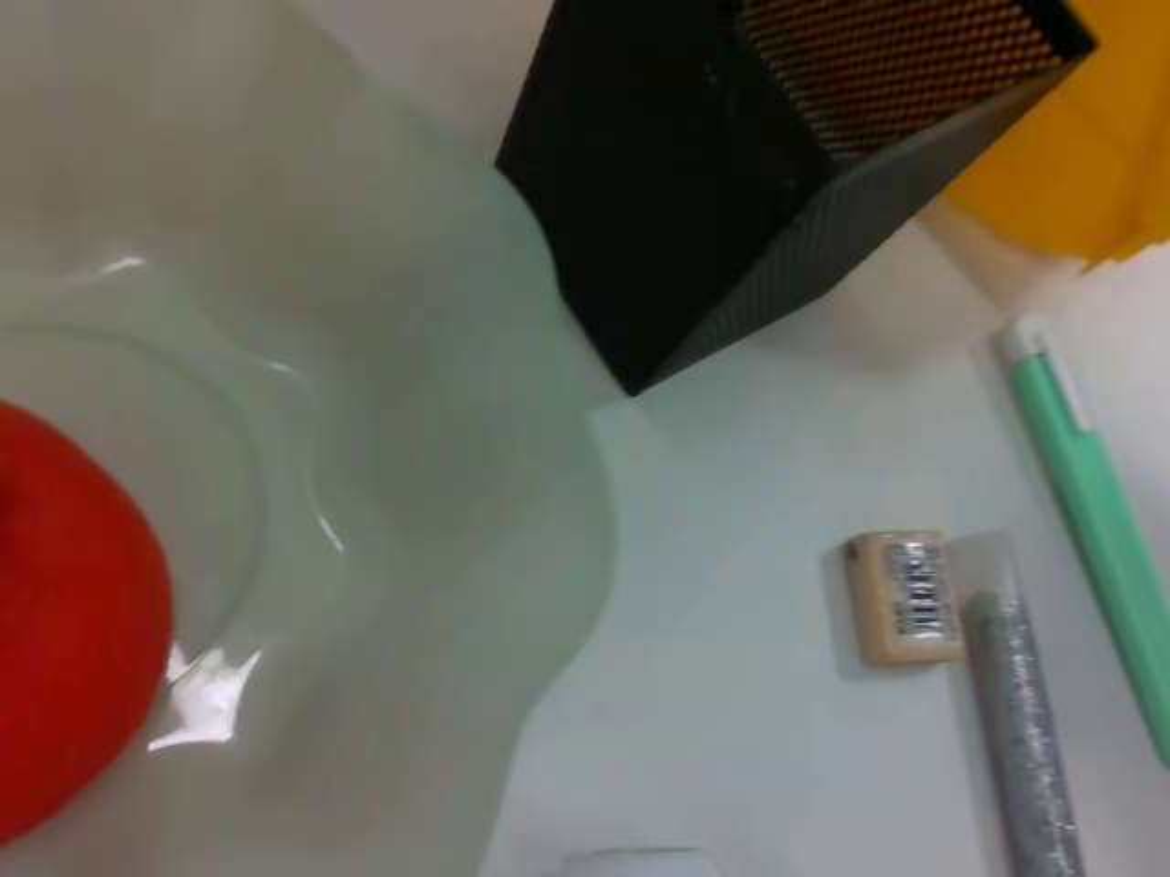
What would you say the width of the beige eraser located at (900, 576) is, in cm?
Roughly 2.4 cm.
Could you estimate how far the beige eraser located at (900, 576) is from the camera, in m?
Roughly 0.274 m.
